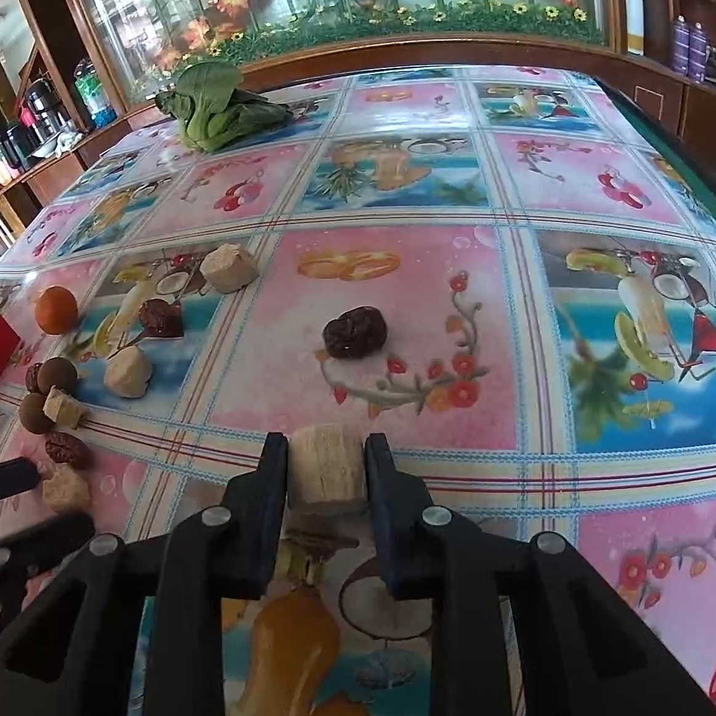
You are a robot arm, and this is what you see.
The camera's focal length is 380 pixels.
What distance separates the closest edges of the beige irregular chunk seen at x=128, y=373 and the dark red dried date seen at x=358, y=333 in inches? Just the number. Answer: 3.4
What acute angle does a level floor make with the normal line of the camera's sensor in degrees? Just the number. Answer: 53
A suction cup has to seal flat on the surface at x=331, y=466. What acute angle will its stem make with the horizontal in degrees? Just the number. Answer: 78
